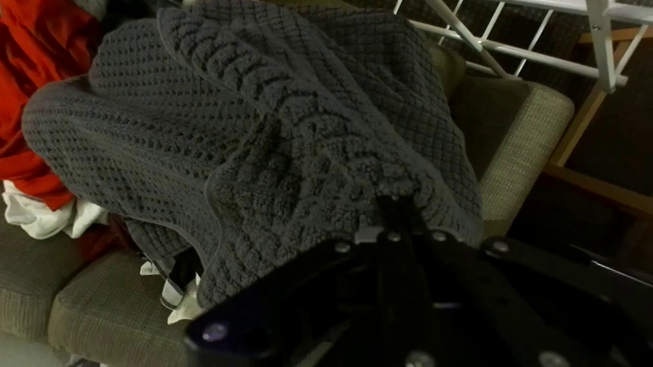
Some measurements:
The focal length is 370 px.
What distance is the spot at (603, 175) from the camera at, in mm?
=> about 1317 millimetres
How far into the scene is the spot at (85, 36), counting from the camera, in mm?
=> about 572 millimetres
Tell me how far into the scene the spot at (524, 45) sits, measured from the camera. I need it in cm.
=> about 121.0 centimetres
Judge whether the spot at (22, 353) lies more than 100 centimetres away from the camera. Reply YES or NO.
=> NO
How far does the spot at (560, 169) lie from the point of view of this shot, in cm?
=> about 110.3 centimetres
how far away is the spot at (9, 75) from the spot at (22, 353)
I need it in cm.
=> about 51.1 centimetres
